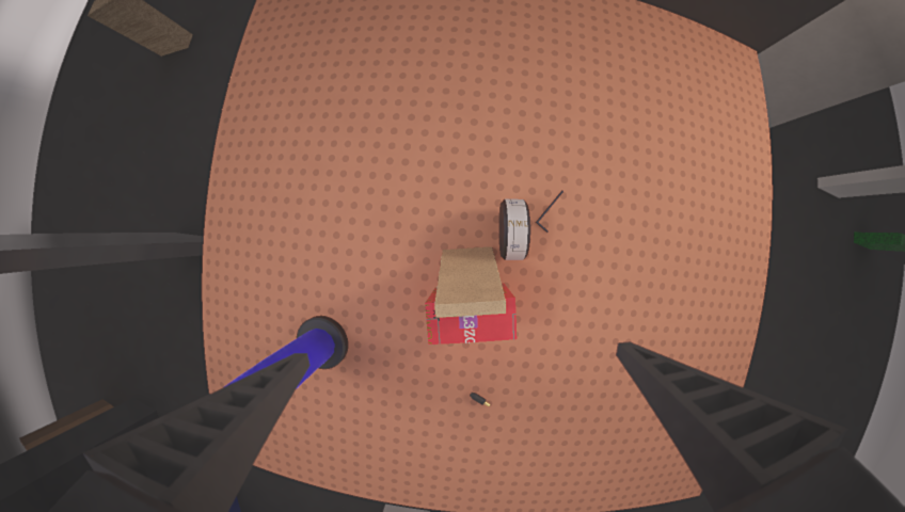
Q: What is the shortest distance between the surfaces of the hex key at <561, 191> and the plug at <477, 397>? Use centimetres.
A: 27.9 cm
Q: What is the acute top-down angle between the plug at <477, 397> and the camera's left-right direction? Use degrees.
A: 36°
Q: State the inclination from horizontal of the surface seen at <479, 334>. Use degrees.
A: 0°
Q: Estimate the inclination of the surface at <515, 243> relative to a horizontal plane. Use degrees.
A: 28°
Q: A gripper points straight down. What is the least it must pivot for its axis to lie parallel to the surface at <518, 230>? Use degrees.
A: 86°
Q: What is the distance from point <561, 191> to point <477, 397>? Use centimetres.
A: 35.2 cm
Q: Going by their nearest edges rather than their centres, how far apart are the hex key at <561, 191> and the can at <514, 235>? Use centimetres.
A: 2.2 cm
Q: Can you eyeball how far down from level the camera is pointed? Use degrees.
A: 86°
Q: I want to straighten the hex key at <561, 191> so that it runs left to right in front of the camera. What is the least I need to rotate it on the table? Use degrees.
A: 50°
